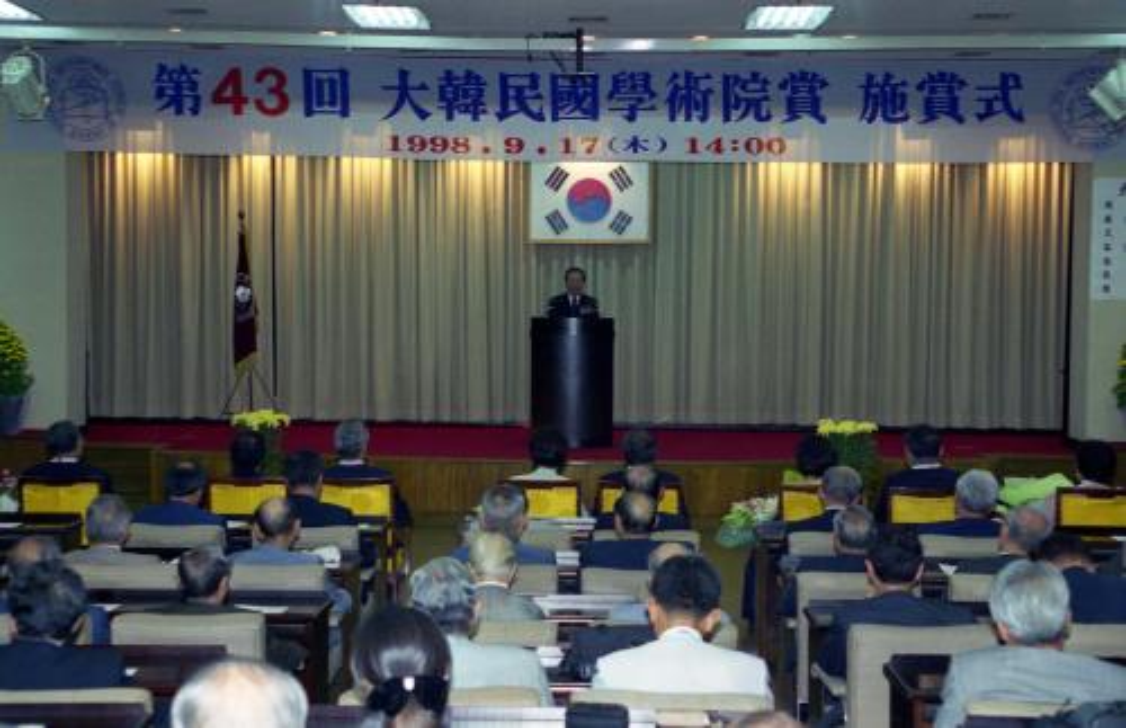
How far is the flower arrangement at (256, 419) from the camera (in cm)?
1034.4
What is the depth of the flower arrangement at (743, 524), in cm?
959.4
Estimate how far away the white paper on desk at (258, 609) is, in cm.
536.7
